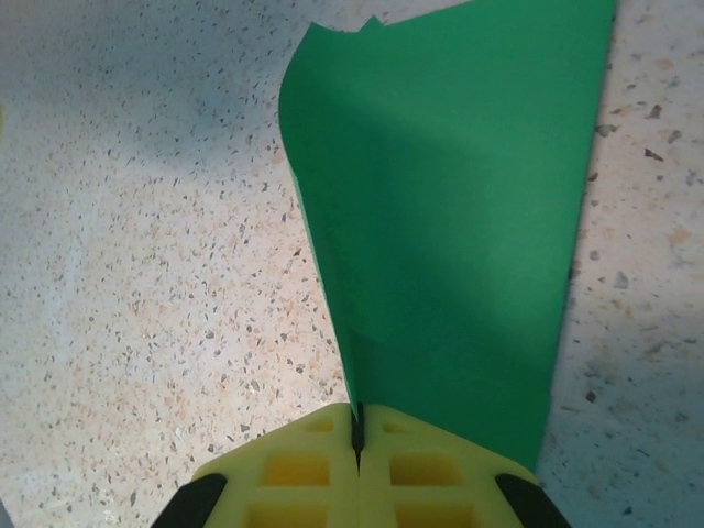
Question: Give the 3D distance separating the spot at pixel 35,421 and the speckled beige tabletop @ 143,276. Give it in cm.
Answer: 10.9 centimeters

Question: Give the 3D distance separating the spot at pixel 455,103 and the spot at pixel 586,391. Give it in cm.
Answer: 8.0 centimeters

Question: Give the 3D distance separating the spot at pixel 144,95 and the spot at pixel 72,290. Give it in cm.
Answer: 11.2 centimeters

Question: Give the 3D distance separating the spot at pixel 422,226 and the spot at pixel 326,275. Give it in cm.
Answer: 3.5 centimeters

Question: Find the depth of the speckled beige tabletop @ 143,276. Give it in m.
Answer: 0.194 meters

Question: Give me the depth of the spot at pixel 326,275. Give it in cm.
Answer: 13.6 centimeters

